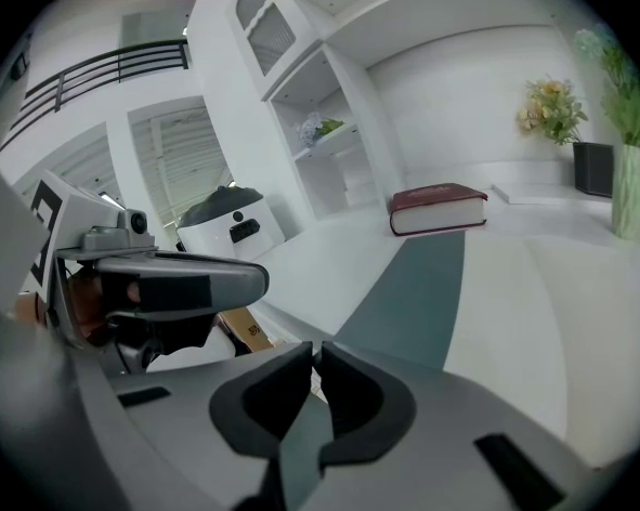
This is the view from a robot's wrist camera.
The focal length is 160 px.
estimated depth of the surface at (309, 207): 58.8 centimetres
range to the surface at (449, 362): 8.7 centimetres
depth to the surface at (389, 254): 22.0 centimetres
more distant: the surface at (209, 174) or the surface at (203, 306): the surface at (209, 174)
the surface at (276, 363) depth value: 7.1 centimetres
